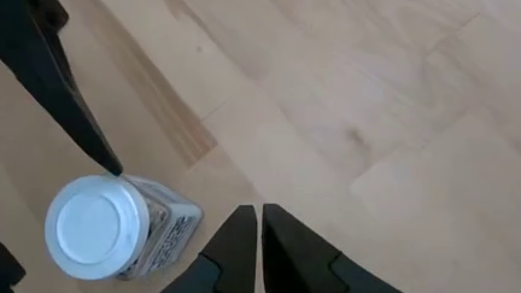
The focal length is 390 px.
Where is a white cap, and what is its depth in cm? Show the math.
Pixel: (98, 220)
Opposite edges: (45, 227), (148, 227)
Size in pixels = 148 - 45 = 103 px
True size ~ 4.7 cm
Depth = focal length * true size / size in pixels = 390 * 4.7 / 103 = 17.8 cm
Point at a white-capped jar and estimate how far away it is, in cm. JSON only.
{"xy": [122, 222], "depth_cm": 16.5}
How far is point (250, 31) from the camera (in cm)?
28.1
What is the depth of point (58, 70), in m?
0.144
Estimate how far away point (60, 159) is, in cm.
29.2
